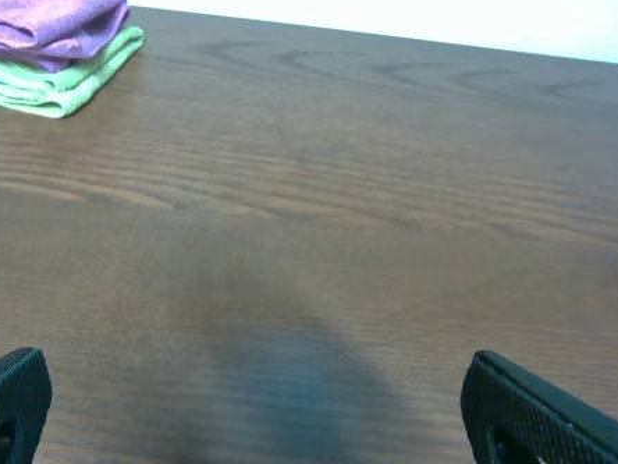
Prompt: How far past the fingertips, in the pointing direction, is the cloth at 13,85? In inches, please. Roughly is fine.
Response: Approximately 12 inches.

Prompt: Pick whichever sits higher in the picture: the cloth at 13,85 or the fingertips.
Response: The cloth at 13,85.

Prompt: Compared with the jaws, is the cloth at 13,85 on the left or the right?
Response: Left.

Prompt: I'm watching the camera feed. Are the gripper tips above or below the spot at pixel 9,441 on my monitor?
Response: Above.

